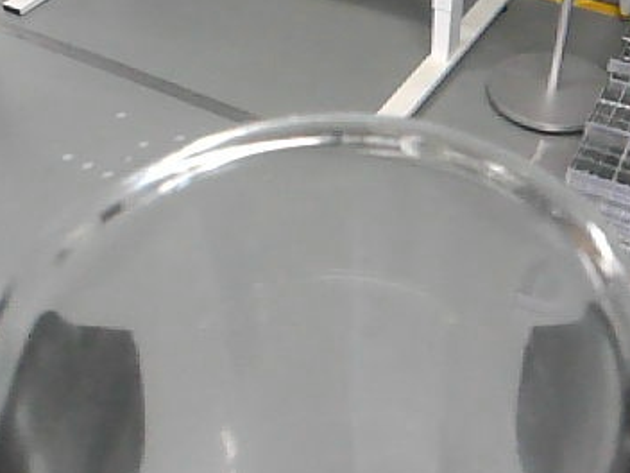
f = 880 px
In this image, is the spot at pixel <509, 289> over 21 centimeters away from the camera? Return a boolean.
False
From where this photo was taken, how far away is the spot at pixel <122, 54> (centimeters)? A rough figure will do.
202
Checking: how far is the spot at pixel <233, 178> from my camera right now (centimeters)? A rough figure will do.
11
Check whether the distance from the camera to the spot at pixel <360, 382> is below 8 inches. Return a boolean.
True
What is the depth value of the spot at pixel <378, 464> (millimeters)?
120
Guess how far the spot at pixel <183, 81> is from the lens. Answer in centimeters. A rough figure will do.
193
